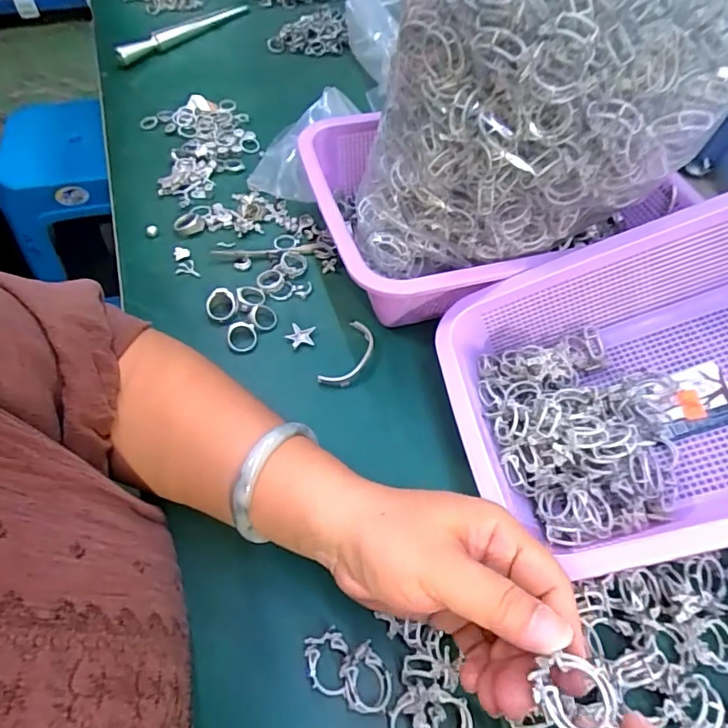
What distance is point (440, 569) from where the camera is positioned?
21.2cm

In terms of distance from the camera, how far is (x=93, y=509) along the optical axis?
233mm

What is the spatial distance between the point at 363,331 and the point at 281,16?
591mm

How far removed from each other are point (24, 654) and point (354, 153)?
437mm

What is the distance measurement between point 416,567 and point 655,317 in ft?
0.901

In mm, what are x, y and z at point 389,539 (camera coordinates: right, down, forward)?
(11, 77, 224)

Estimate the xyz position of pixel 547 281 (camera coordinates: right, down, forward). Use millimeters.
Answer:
(125, -57, 352)

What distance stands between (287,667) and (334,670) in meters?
0.030

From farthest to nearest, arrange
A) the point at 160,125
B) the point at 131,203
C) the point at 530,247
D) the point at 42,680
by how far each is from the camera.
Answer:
the point at 160,125
the point at 131,203
the point at 530,247
the point at 42,680

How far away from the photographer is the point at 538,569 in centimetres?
22.5

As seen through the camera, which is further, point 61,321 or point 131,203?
point 131,203

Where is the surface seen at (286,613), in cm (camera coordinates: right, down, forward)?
(-4.6, 14.8, 30.3)

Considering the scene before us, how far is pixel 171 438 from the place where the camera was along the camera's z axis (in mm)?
293

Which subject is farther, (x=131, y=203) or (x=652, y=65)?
(x=131, y=203)

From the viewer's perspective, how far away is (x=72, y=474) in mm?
226

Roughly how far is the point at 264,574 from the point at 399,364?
17.8 centimetres

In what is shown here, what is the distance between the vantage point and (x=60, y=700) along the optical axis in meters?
0.171

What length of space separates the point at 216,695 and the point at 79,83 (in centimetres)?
238.0

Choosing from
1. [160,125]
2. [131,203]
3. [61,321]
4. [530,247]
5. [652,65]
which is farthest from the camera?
[160,125]

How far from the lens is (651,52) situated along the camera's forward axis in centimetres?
27.6

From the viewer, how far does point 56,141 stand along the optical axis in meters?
0.970

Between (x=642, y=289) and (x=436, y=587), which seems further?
(x=642, y=289)

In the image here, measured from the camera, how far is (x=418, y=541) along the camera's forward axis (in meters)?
0.220
